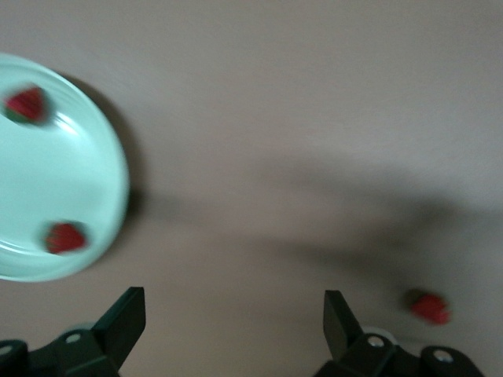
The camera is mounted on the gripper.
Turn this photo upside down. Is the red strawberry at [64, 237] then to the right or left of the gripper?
right
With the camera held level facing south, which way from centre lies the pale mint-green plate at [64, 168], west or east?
east
